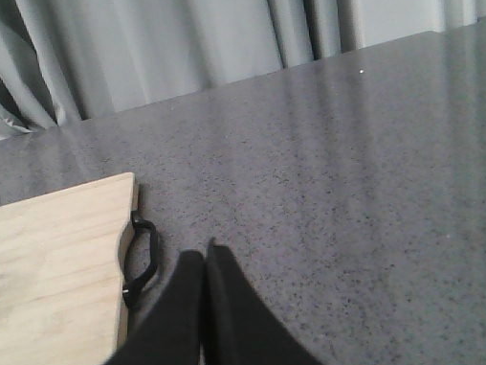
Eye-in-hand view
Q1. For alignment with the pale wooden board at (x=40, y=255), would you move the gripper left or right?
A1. Left

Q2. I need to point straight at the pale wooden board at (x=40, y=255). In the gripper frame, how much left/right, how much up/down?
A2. Left: 12.9 centimetres, down: 13.2 centimetres

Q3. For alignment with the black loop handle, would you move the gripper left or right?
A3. Left

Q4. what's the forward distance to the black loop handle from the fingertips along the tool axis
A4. 16.1 centimetres

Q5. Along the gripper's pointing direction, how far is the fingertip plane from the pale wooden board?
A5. 22.0 centimetres

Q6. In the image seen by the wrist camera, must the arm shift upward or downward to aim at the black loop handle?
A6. Down

